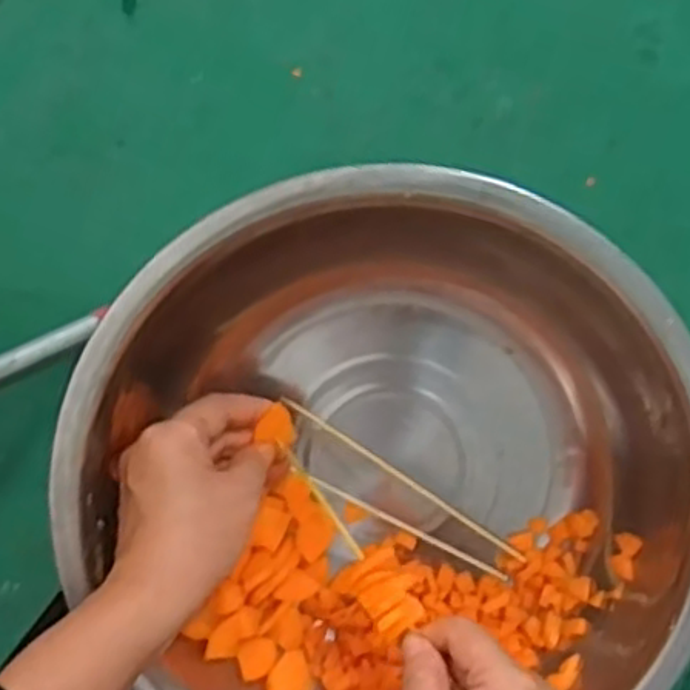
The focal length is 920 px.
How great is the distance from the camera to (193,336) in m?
0.42

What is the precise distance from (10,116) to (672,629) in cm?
97.3

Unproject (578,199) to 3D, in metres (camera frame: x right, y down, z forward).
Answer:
(0.271, -0.167, 1.085)

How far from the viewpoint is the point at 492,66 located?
115.5 cm

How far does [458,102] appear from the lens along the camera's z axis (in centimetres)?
114.2

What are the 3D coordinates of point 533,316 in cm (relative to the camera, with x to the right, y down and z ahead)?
(8.9, -1.3, 43.6)

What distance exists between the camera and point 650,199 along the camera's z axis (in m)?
1.06

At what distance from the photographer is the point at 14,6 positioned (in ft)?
3.75

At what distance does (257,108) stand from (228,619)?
0.80 metres

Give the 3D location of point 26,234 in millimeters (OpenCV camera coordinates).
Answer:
(-369, -126, 1093)

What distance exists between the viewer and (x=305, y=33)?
1170mm

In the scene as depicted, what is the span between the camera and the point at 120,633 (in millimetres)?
357

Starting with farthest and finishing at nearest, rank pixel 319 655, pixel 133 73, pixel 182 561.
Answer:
pixel 133 73 → pixel 319 655 → pixel 182 561

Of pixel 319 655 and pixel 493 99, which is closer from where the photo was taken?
pixel 319 655

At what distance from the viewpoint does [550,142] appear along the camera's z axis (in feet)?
3.65

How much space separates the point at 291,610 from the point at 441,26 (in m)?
0.89

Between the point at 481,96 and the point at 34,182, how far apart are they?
1.767 feet

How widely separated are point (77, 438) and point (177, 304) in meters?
0.07

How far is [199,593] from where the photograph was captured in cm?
37.9

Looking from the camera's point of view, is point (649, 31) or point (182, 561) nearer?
point (182, 561)

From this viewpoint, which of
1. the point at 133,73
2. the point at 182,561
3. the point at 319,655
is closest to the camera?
the point at 182,561

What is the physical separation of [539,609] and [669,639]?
85 mm
